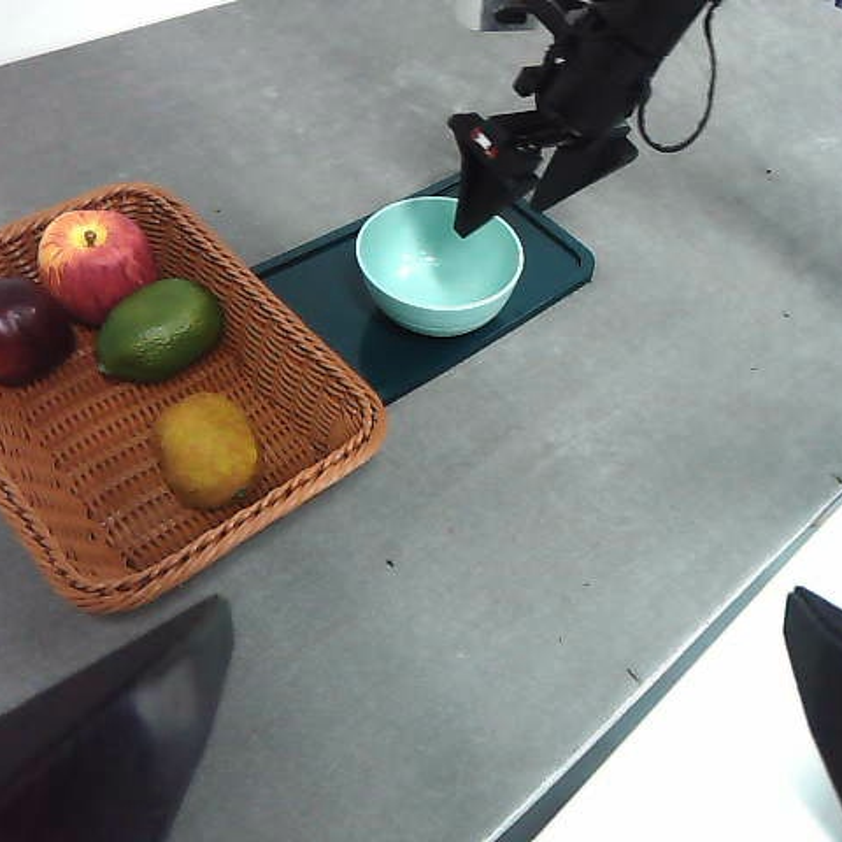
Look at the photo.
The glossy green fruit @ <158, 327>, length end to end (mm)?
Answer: 83
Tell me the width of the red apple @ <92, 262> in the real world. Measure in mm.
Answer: 69
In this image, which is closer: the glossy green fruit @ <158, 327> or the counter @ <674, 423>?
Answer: glossy green fruit
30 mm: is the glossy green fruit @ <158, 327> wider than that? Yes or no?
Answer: yes
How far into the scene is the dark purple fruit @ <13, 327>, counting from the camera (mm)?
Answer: 485
